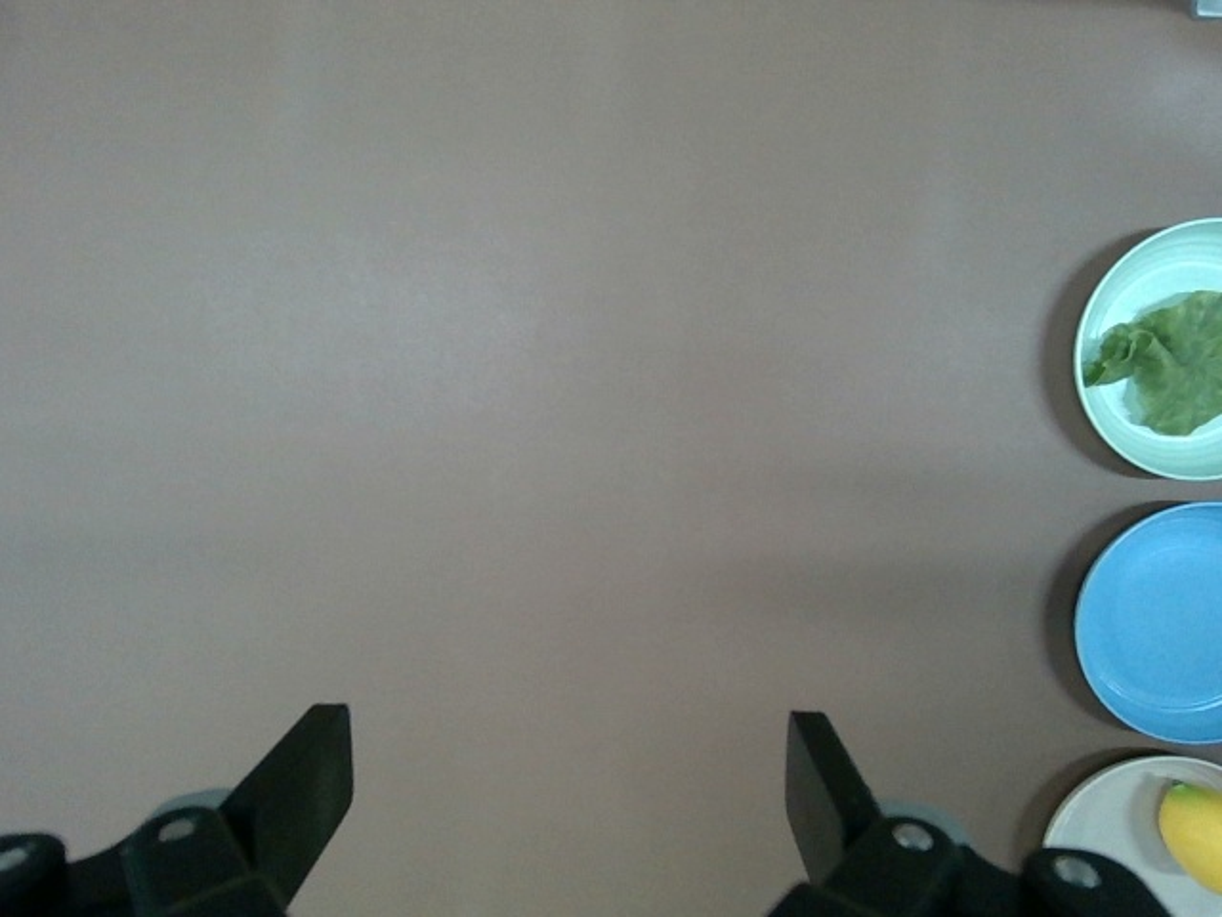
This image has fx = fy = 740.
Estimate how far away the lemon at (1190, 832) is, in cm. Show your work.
Physical size: about 6.6 cm
Opposite edges: (1190, 784), (1190, 875)
Apparent size = 875 - 784 = 91 px
Distance = focal length * physical size / apparent size = 740 * 6.6 / 91 = 53.7 cm
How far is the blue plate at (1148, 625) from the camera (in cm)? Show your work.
Physical size: about 17.7 cm
Opposite edges: (1148, 518), (1148, 734)
Apparent size = 734 - 518 = 216 px
Distance = focal length * physical size / apparent size = 740 * 17.7 / 216 = 60.6 cm
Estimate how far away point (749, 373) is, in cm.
59.7
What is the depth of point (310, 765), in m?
0.13
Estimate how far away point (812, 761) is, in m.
0.13
